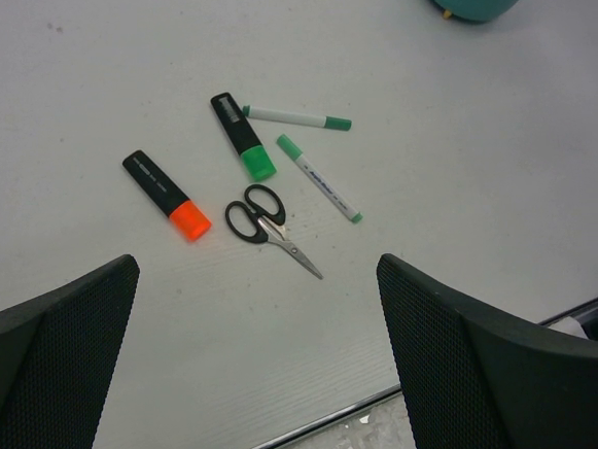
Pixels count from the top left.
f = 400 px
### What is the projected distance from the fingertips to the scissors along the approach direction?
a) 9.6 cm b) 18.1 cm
b

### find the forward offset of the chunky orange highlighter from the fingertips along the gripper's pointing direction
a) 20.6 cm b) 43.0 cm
a

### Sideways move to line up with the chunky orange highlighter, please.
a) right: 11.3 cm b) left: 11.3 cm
b

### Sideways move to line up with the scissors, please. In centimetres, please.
right: 0.5 cm

